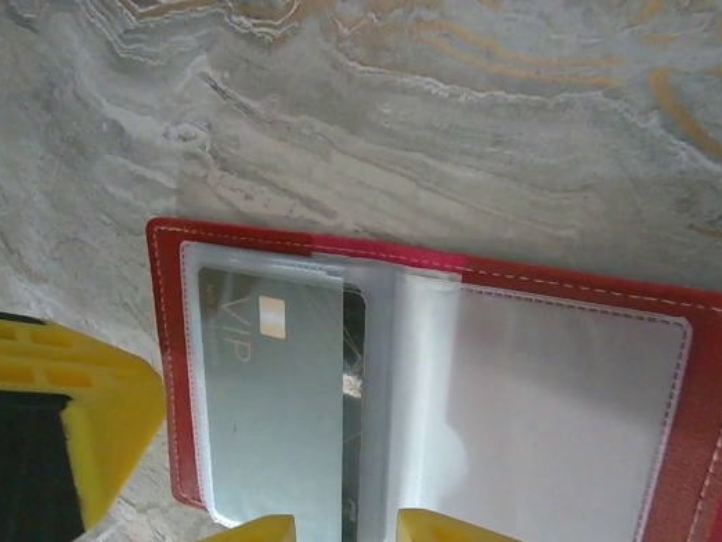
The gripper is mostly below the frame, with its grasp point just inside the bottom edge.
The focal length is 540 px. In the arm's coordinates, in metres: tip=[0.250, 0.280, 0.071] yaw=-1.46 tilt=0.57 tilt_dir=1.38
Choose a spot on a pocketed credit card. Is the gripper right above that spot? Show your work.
Pocketed credit card: at (281, 339)
Going straight down, the gripper lands at: (458, 415)
Offset right in the image ≈ -0.045 m
Offset up in the image ≈ 0.018 m
Image right, in the arm's axes = (cos(yaw), sin(yaw)) = (cos(-1.46), sin(-1.46)) = (0.111, -0.994)
Image up, in the arm's axes = (-sin(yaw), cos(yaw)) = (0.994, 0.111)
Move = offset right × image right + offset up × image up = -0.045 × (0.111, -0.994) + 0.018 × (0.994, 0.111) = (0.013, 0.047) m
Target = tip + move = (0.250, 0.280) + (0.013, 0.047) = (0.263, 0.327) m
Length of the move = √(0.013² + 0.047²) = 0.049 m
Lined up (within 0.02 m)? 0.049 ≥ 0.02, so no
